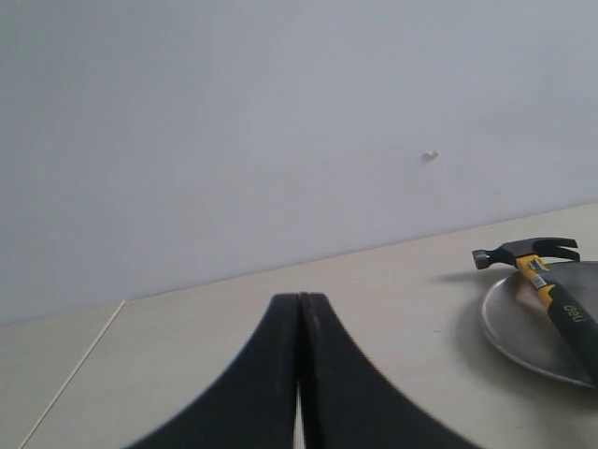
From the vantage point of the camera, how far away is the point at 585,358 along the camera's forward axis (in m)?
0.357

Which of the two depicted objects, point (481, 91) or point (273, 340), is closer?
point (273, 340)

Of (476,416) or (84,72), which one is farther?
(84,72)

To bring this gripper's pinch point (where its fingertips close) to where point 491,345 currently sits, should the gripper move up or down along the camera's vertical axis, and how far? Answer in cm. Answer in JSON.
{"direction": "down", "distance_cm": 10.4}

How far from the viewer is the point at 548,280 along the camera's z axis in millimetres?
463

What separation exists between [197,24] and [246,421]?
1.962ft

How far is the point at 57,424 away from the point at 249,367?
518 millimetres

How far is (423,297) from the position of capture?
0.546 meters

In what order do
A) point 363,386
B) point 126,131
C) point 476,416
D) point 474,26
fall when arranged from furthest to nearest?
point 126,131 > point 474,26 > point 476,416 > point 363,386

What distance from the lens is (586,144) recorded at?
2.120 ft

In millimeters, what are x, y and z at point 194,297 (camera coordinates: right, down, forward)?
(-154, 142, 693)

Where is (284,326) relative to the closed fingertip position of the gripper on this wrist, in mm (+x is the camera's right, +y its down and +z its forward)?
(-4, -6, -24)

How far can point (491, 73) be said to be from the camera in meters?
0.615

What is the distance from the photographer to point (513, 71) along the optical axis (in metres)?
0.613

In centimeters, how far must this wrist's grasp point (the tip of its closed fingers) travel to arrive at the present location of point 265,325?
2.6

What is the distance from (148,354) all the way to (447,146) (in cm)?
48.5

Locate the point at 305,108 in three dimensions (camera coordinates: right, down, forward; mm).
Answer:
(11, -129, 629)

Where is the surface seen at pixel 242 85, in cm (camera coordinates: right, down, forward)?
(-7.4, -15.8, 61.8)

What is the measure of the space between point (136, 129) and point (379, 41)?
0.348 meters

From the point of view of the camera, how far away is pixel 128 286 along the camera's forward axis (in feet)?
2.392

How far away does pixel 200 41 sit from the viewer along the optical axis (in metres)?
0.598

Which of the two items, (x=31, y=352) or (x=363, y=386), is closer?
(x=363, y=386)

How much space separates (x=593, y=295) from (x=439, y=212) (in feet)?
0.807

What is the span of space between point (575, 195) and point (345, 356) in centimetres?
70.7

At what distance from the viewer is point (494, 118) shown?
63.7 centimetres

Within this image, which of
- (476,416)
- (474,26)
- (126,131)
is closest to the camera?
(476,416)

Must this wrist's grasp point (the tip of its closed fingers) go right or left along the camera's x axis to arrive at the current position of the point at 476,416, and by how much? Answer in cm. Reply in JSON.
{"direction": "right", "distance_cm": 14.1}
